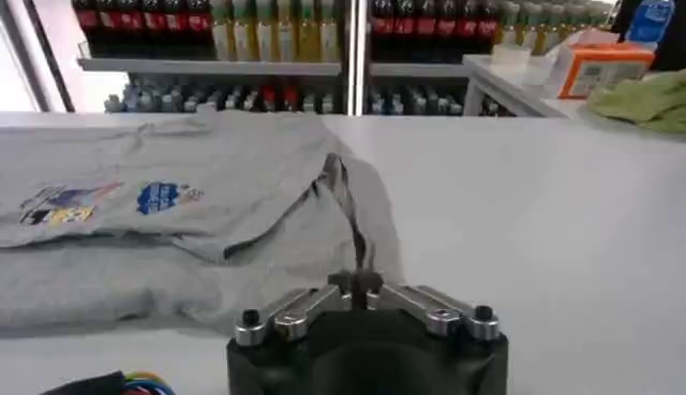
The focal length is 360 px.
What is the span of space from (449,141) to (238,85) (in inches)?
46.63

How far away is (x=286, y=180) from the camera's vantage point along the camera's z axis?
36.2 centimetres

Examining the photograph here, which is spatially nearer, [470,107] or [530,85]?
[530,85]

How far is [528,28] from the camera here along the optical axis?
1192 mm

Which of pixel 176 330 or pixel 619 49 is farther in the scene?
pixel 619 49

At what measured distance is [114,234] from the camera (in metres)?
0.287

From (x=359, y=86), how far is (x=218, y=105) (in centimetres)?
52.9

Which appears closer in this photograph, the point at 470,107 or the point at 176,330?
the point at 176,330

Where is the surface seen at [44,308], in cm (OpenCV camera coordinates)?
(-19.2, 6.6, 22.2)

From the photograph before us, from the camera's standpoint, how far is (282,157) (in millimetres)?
417

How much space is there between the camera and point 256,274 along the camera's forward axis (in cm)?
25.5

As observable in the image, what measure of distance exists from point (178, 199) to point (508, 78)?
0.786 m

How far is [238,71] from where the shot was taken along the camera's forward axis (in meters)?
1.207

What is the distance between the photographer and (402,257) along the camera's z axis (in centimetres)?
28.2

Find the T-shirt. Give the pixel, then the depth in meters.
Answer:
(161,216), 0.308 meters

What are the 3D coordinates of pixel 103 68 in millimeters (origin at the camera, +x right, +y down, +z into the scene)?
(-829, -462, 1195)

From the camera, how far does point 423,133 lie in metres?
0.509

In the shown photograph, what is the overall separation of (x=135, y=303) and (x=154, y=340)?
0.111ft
